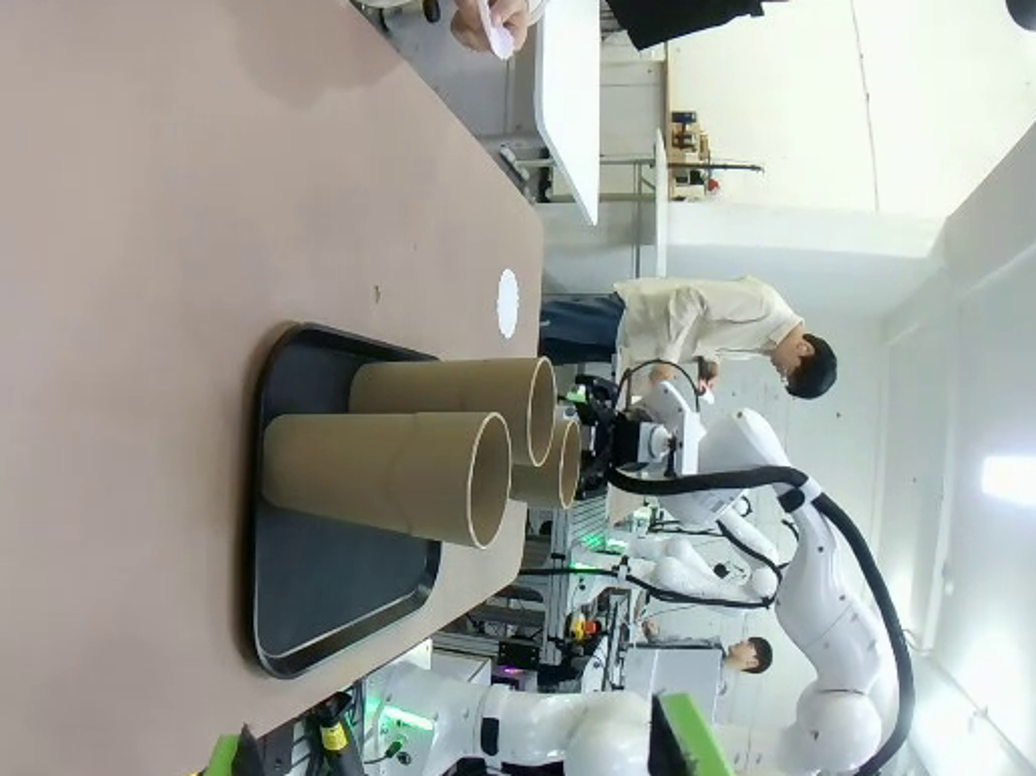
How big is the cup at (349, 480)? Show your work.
Physical span ≈ 16.9 cm
Endpoints: (262, 480), (509, 480)
Span in pixels = 509 - 262 = 247 px
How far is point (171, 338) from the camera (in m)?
0.397
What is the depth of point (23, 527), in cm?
30.6
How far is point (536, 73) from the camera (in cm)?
113.5
